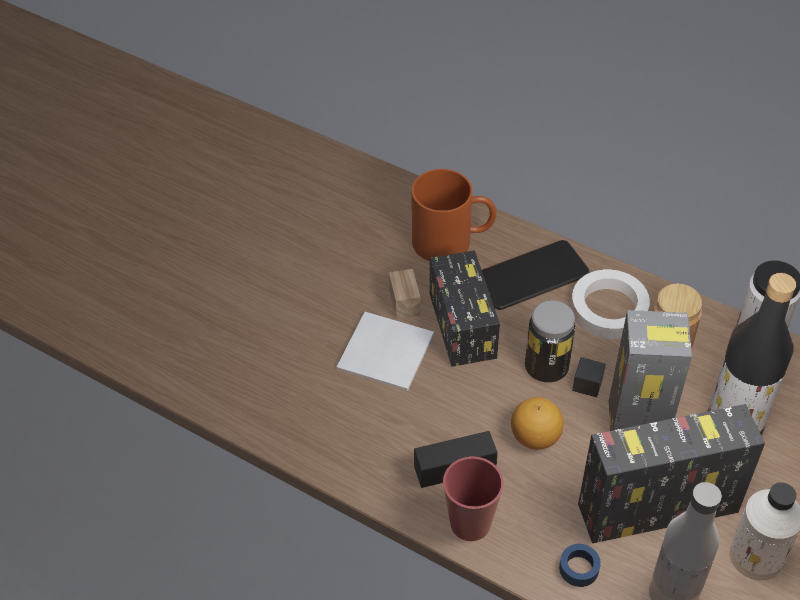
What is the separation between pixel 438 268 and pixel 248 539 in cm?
83.7

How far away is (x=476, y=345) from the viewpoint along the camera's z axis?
174.4cm

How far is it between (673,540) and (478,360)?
436 mm

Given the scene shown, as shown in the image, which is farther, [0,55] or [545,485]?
[0,55]

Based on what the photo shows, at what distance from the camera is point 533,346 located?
1703mm

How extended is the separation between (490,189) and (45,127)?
1165 millimetres

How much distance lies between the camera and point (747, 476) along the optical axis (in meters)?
1.55

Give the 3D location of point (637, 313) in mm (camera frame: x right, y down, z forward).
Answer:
(293, 17, 1576)

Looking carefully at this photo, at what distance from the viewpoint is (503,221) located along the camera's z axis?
76.60 inches

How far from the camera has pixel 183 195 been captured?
6.520ft

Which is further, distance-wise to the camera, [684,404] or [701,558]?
[684,404]

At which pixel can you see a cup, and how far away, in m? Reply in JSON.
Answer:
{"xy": [472, 490], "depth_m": 1.603}

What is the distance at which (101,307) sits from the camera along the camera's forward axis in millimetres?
1845

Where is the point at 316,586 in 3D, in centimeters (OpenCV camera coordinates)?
(-15.1, 51.9, 231.0)

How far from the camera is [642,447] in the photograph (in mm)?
1493

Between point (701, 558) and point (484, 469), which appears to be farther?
point (484, 469)

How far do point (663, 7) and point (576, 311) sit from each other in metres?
1.80

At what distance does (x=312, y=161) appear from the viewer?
2033mm
